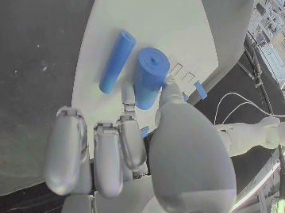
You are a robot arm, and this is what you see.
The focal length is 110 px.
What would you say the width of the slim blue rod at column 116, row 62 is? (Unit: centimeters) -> 1.4 cm
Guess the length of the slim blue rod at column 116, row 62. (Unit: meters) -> 0.049 m
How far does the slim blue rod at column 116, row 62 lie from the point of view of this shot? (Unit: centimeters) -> 7.9 cm
